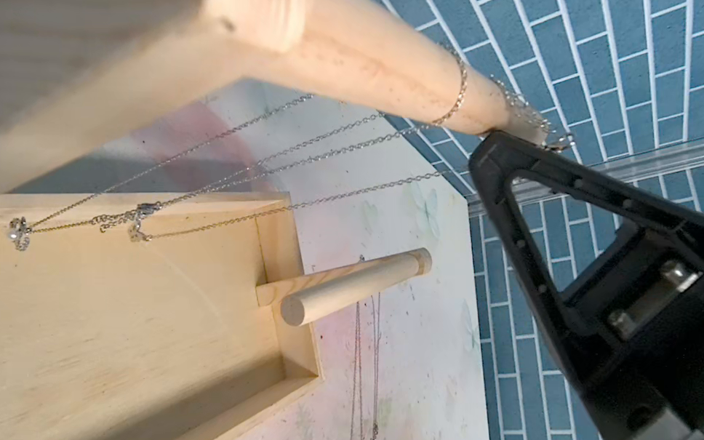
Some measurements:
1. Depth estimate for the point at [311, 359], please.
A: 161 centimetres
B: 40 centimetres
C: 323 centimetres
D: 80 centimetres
B: 40 centimetres
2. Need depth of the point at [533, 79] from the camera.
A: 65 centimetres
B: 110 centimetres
A: 65 centimetres
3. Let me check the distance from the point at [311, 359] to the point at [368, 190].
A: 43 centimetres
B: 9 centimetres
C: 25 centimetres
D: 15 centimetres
C: 25 centimetres
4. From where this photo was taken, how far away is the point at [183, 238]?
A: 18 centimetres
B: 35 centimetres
B: 35 centimetres
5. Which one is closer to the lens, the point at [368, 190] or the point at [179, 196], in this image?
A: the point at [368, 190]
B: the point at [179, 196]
B: the point at [179, 196]
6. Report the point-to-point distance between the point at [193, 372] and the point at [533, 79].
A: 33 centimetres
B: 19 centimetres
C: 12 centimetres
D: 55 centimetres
D: 55 centimetres
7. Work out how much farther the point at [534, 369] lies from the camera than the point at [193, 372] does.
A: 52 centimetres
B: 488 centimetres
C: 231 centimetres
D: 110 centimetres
A: 52 centimetres
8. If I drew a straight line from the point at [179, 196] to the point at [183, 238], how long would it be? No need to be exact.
3 centimetres
